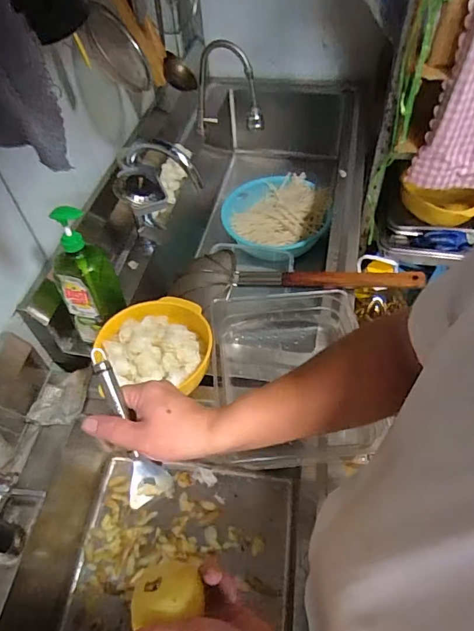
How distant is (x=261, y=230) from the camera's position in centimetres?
141.1

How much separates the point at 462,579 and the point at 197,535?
2.417 ft

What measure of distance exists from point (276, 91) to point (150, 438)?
1444 mm

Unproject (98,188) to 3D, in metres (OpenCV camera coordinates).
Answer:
(-0.310, -0.285, 0.992)

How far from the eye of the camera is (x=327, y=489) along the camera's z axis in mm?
717

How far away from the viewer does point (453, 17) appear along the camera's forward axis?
1.020 m

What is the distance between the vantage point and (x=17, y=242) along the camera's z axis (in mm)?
793

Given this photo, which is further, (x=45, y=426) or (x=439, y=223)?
(x=439, y=223)

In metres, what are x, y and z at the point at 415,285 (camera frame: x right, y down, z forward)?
(0.366, -0.062, 0.909)

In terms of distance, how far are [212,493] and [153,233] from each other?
580mm

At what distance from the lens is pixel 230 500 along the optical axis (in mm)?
920

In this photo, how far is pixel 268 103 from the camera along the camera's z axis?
1.591 meters

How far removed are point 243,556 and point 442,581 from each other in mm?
707

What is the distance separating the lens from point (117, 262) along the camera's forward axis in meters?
1.114

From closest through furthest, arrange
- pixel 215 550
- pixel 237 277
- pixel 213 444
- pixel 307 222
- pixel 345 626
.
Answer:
1. pixel 345 626
2. pixel 213 444
3. pixel 215 550
4. pixel 237 277
5. pixel 307 222

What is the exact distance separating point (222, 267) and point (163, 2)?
2.513 ft

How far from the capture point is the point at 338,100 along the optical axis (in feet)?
5.377

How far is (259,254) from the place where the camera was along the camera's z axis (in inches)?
52.50

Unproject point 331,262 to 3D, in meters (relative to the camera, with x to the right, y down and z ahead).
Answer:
(0.326, -0.184, 1.527)

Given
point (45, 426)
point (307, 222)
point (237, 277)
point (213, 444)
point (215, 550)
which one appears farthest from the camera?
point (307, 222)

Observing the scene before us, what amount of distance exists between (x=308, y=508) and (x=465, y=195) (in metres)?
1.204

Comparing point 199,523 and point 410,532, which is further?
point 199,523

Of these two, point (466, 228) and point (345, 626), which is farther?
point (466, 228)
